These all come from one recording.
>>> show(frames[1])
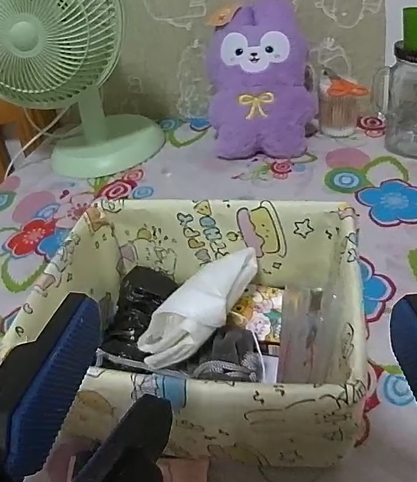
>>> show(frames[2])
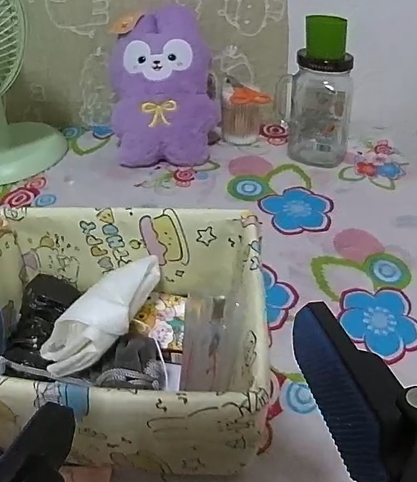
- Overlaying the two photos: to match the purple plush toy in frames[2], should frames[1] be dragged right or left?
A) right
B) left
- B)
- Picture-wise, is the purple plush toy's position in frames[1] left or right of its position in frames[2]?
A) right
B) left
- A)
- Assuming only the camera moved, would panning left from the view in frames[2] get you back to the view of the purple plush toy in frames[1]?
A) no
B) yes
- B)
